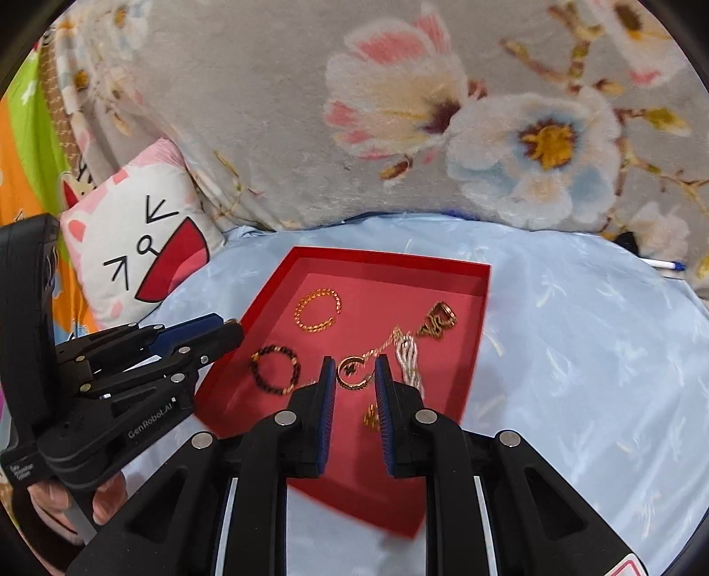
1. Could you estimate how far the surface at (552, 148) is from the camera in cm? Format: JSON
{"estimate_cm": 20.4}
2. Could you estimate how far the surface at (323, 266) is from the camera in cm? Format: JSON
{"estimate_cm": 35.3}
3. Could you estimate how far the surface at (564, 371) is from the camera in cm? Format: JSON
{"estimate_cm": 19.4}
4. Could you estimate how far the surface at (286, 83) is from the camera in cm? Format: JSON
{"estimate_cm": 24.7}
5. Could you estimate how far the surface at (229, 227) is from the camera in cm? Format: JSON
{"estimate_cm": 55.5}
6. Could you estimate how far the surface at (195, 269) is from the camera in cm? Format: JSON
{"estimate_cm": 46.4}
